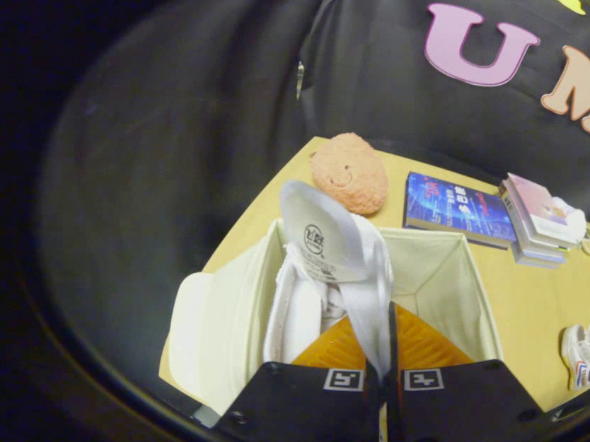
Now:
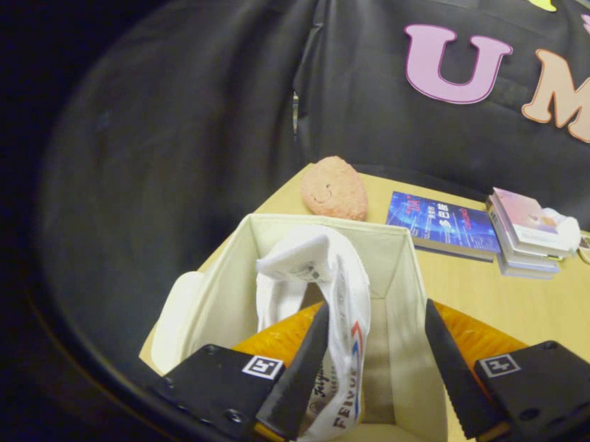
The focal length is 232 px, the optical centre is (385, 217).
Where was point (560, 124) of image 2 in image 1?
[575, 117]
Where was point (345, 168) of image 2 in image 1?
[364, 147]
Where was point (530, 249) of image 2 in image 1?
[544, 241]
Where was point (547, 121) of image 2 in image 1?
[563, 113]
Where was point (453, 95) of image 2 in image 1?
[474, 77]
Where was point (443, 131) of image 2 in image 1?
[459, 111]
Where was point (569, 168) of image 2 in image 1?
[577, 159]
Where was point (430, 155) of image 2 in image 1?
[443, 135]
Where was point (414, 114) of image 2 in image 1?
[431, 91]
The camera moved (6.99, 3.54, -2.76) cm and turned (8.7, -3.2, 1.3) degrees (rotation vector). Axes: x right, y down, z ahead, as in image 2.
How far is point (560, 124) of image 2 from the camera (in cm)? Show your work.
Same point in image 1: (575, 117)
Lens distortion: too large to triangulate
Estimated depth ~ 55.3 cm
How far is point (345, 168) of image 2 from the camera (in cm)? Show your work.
Same point in image 1: (364, 147)
Lens distortion: too large to triangulate
Estimated depth ~ 50.6 cm
